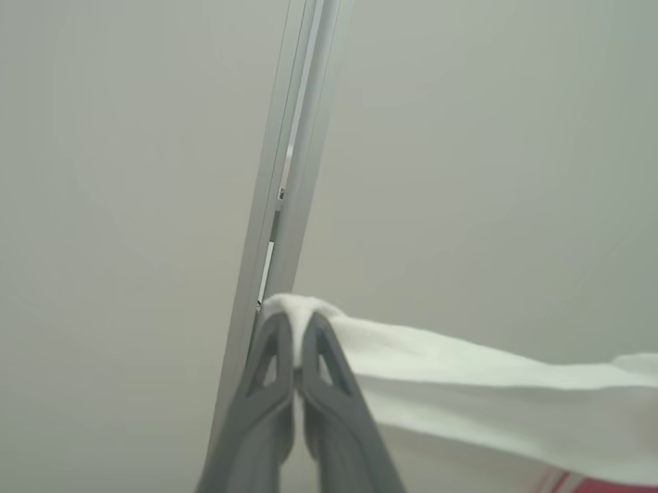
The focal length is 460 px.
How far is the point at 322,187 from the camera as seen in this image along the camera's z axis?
1.918 ft

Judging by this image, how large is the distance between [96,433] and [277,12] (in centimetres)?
54.6

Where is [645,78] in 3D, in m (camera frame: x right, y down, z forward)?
(0.471, -0.251, 0.704)

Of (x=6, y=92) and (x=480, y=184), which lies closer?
(x=6, y=92)

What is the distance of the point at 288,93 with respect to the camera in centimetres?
54.6

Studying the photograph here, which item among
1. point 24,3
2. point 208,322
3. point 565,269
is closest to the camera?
point 24,3

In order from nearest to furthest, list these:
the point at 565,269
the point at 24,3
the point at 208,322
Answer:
the point at 24,3 → the point at 208,322 → the point at 565,269

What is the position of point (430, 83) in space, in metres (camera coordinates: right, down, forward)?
(0.131, -0.209, 0.604)

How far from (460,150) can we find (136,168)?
0.41 metres

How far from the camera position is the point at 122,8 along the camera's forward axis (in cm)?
47.0

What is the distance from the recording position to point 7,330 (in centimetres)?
48.6

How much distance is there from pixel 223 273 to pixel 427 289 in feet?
0.94

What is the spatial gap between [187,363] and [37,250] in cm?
21.7

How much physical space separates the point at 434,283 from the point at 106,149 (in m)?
0.45

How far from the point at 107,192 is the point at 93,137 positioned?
0.198ft

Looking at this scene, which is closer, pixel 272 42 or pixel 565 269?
pixel 272 42

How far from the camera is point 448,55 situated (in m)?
0.60

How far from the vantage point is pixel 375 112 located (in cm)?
58.8

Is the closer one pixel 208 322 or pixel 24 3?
pixel 24 3

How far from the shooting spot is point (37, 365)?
50.3 centimetres

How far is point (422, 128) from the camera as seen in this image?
0.61 meters

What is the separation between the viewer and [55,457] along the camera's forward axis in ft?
1.73

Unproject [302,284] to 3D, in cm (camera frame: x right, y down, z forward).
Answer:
(-3.5, 5.0, 59.8)
